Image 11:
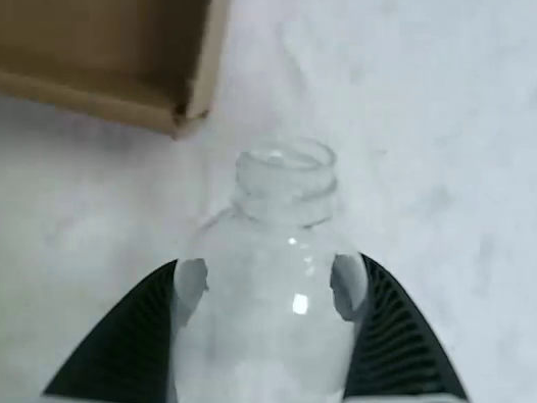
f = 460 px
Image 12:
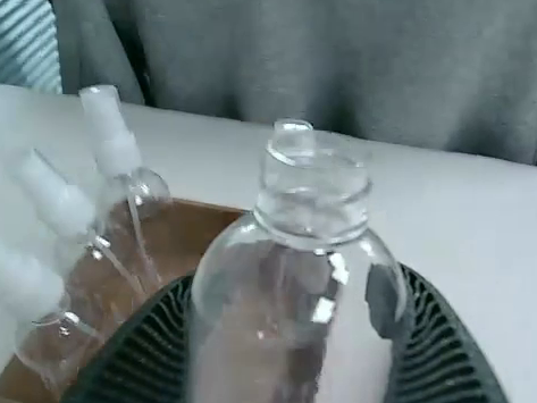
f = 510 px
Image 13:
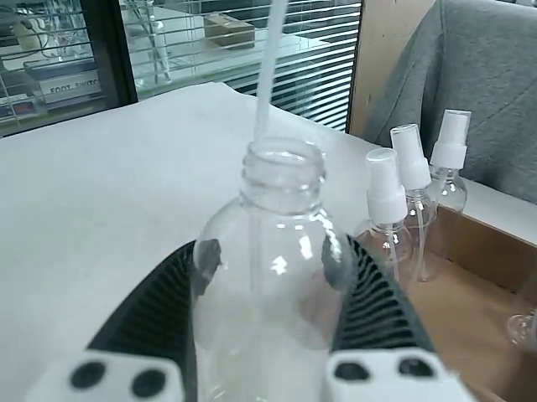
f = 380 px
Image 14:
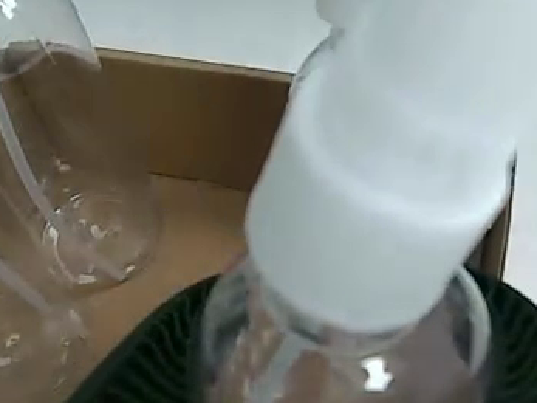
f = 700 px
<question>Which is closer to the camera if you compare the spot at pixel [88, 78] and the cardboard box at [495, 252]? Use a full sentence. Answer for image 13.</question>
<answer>Out of the spot at pixel [88, 78] and the cardboard box at [495, 252], closest to the camera is the cardboard box at [495, 252].</answer>
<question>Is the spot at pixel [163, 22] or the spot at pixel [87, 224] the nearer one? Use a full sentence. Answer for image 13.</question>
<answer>The spot at pixel [163, 22] and the spot at pixel [87, 224] differ in depth, and the closer of them is the spot at pixel [87, 224].</answer>
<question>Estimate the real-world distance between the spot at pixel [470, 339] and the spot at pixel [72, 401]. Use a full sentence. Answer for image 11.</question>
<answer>The real-world distance between the spot at pixel [470, 339] and the spot at pixel [72, 401] is approximately 5.5 inches.</answer>
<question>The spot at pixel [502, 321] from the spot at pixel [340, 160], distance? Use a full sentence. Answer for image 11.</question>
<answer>The vector from the spot at pixel [502, 321] to the spot at pixel [340, 160] has a length of 3.3 inches.</answer>
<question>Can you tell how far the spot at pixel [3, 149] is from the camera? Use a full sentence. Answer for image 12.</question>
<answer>The camera is separated from the spot at pixel [3, 149] by 19.3 inches.</answer>
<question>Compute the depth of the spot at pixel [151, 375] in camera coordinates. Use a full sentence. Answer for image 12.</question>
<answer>Relative to the camera, the spot at pixel [151, 375] sits at a depth of 3.7 inches.</answer>
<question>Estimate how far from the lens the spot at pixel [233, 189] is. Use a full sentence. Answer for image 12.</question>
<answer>Looking through the camera, the spot at pixel [233, 189] is about 17.3 inches away.</answer>
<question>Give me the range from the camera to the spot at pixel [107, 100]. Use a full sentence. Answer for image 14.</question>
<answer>Along the camera's viewing axis, the spot at pixel [107, 100] is 8.4 inches out.</answer>
